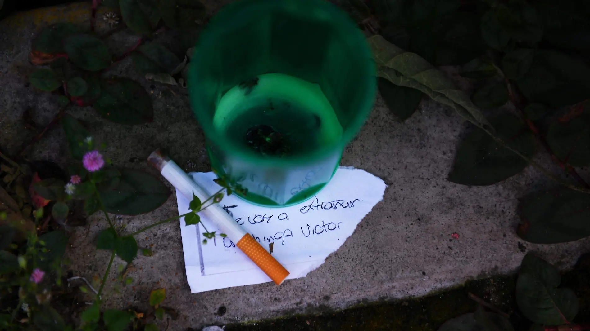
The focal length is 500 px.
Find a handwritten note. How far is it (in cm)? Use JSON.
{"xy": [277, 229], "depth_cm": 22.0}
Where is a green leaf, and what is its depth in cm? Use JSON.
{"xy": [422, 78], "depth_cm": 21.5}
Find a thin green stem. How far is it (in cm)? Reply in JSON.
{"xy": [176, 217], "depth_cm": 20.3}
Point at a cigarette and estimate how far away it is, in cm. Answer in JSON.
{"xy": [219, 217], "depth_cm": 21.1}
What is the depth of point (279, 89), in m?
0.205
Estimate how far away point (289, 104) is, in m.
0.207
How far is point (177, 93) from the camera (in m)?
0.219
